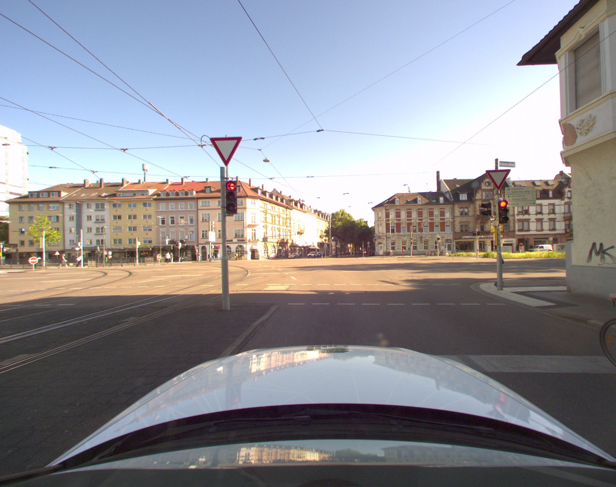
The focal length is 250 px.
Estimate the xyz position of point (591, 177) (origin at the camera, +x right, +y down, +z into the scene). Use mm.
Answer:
(7770, -1786, 6511)

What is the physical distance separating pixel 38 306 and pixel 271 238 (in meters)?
58.1

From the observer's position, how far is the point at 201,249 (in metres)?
60.7

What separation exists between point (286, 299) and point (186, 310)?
2640 millimetres

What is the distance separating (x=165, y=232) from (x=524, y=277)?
65.5m

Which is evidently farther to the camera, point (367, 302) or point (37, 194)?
point (37, 194)

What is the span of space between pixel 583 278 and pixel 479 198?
57484mm

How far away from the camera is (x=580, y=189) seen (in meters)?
6.82

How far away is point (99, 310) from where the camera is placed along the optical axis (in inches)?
265

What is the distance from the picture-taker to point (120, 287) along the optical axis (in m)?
11.7

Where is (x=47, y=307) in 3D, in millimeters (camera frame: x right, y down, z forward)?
(-7103, 1738, 7425)

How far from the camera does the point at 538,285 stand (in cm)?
857

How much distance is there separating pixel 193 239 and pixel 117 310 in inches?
2270

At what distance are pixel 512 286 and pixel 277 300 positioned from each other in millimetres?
8548

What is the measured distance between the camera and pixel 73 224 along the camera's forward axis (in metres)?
62.4

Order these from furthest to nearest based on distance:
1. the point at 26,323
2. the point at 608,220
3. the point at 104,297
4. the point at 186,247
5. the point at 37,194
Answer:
the point at 37,194, the point at 186,247, the point at 104,297, the point at 608,220, the point at 26,323

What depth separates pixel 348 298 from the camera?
25.3 feet

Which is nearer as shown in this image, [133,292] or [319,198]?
[133,292]

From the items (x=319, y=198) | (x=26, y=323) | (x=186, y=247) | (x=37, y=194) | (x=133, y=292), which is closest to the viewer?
(x=26, y=323)

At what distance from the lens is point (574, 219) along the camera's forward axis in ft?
23.0

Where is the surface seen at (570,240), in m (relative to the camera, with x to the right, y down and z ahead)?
(7.91, -0.10, 7.15)

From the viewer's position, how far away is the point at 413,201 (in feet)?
187

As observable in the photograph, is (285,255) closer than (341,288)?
No
